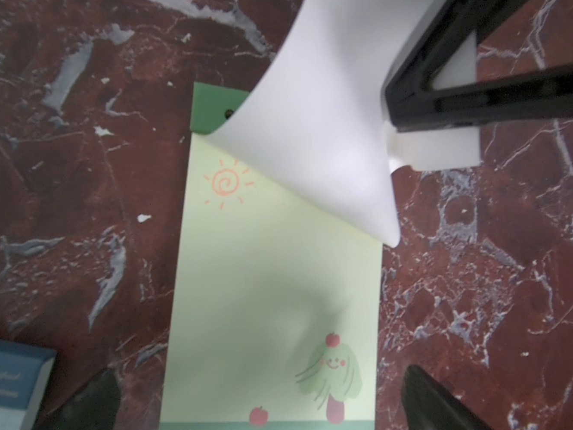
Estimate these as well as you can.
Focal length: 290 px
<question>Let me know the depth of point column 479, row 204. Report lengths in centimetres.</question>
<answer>Approximately 17.7 centimeters</answer>
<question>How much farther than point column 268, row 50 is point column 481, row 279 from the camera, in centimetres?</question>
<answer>Approximately 2.6 centimeters</answer>
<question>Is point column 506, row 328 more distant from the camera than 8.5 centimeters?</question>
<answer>Yes</answer>
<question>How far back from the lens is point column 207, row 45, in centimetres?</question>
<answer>Approximately 13.8 centimeters</answer>
